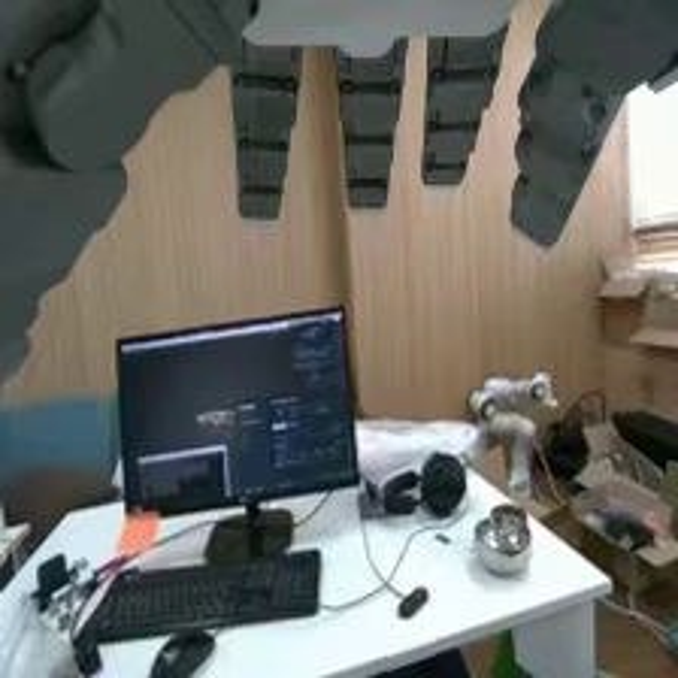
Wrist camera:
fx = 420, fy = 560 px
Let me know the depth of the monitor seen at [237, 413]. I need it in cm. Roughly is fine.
97 centimeters.
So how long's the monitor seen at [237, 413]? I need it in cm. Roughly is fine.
53 centimeters.
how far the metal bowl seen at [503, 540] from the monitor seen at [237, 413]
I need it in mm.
611 millimeters.
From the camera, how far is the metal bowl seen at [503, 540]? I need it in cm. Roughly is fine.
81 centimeters.
